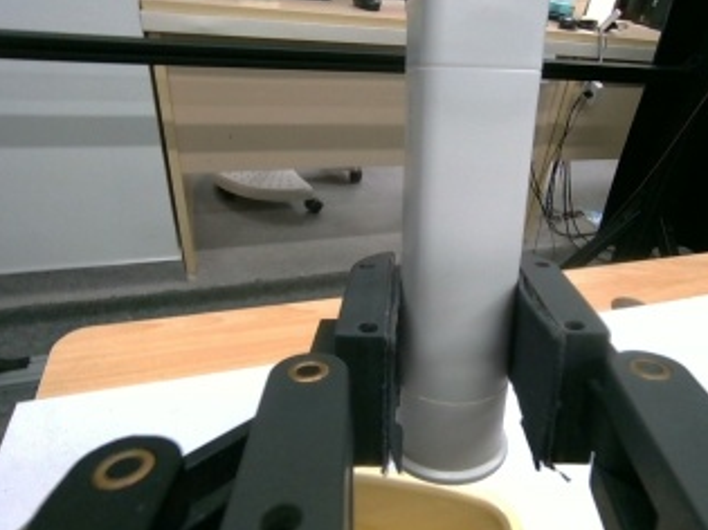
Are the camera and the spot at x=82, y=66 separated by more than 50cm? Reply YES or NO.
YES
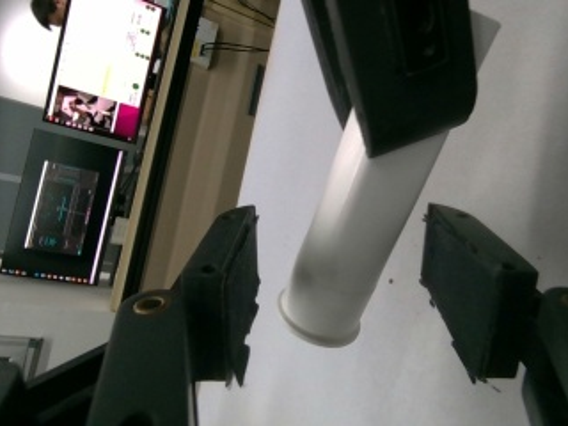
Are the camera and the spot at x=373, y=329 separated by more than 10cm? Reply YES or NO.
YES
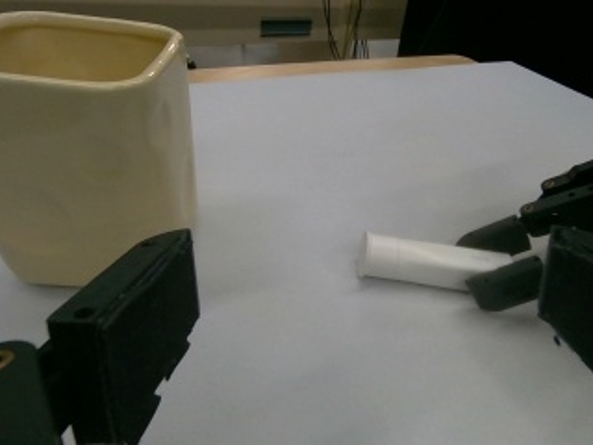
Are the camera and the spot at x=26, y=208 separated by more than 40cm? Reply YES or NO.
NO
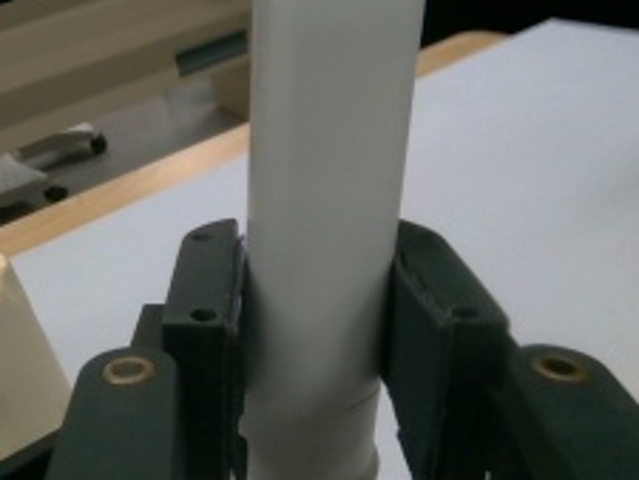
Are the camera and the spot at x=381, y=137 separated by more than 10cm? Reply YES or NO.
NO
